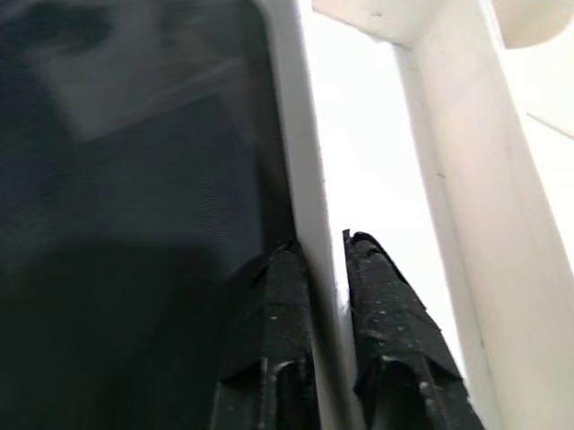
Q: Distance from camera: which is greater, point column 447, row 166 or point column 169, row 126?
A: Point column 447, row 166.
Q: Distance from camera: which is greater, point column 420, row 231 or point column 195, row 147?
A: Point column 420, row 231.
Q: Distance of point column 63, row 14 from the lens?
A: The depth is 115 millimetres.
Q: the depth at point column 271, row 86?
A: 120 millimetres from the camera.
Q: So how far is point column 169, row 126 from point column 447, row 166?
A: About 116 millimetres.
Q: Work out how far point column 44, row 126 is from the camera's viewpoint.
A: Depth: 101 millimetres.
